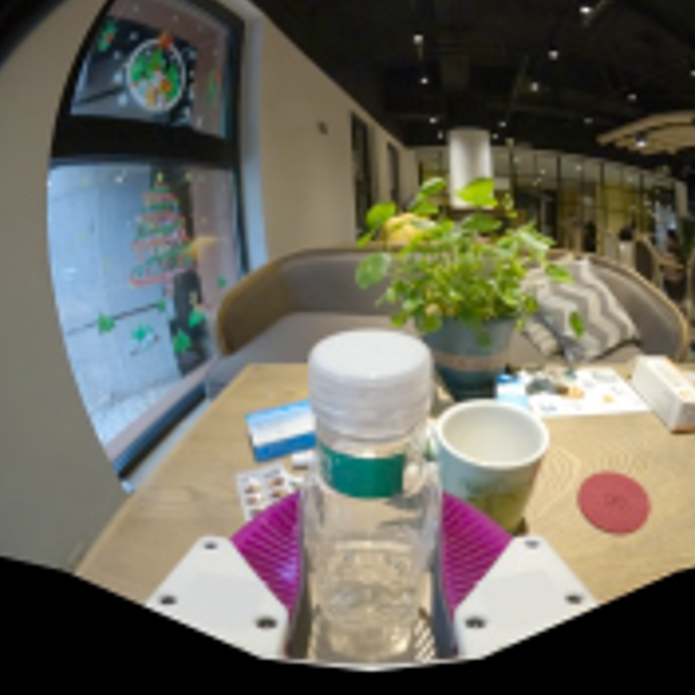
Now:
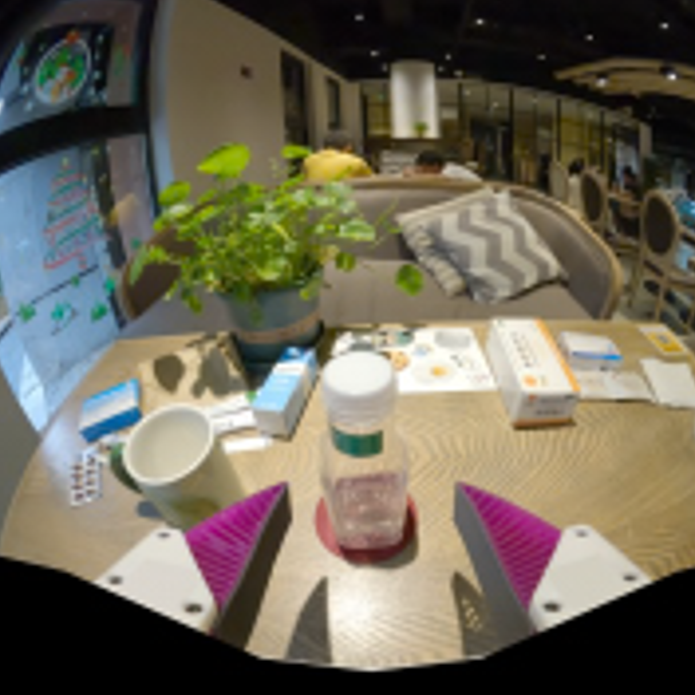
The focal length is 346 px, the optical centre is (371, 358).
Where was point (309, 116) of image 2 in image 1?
[373, 181]
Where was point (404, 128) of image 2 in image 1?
[462, 197]
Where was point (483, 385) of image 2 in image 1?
[640, 407]
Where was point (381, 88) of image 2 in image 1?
[436, 157]
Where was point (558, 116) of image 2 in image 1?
[601, 182]
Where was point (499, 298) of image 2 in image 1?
[589, 357]
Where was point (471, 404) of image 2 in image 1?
[641, 421]
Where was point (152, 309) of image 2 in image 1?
[247, 349]
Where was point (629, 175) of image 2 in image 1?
[673, 237]
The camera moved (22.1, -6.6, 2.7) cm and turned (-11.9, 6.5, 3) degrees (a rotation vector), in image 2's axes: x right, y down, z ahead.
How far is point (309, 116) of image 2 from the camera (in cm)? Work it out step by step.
Same point in image 1: (373, 181)
Lens distortion: too large to triangulate
Depth by eye: about 356.8 cm
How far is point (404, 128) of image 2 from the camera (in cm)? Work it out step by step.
Same point in image 1: (462, 197)
Lens distortion: too large to triangulate
Depth by eye: about 405.9 cm
